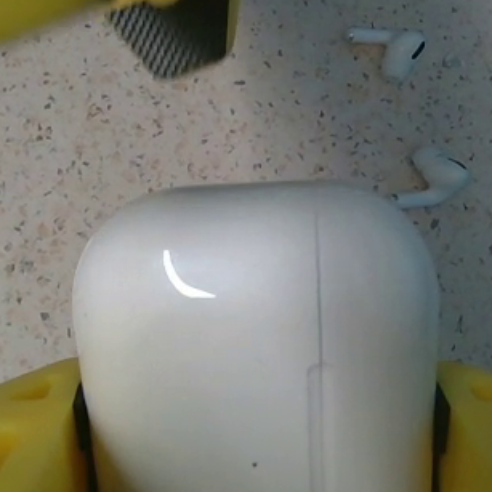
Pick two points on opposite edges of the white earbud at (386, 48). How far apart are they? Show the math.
Real span ~ 2.0 cm
Edges: (385, 75), (387, 30)
Apparent span = sqrt((387 - 385)**2 + (75 - 30)**2) = 45 px
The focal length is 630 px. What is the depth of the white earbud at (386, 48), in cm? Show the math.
Distance from the camera = focal length * real span / apparent span = 630 * 2.0 / 45 = 28.0 cm
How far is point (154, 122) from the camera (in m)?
0.246
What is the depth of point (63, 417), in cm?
7.2
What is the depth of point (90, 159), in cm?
23.8
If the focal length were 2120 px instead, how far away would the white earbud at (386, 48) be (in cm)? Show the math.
Distance from the camera = focal length * real span / apparent span = 2120 * 2.0 / 45 = 94.2 cm
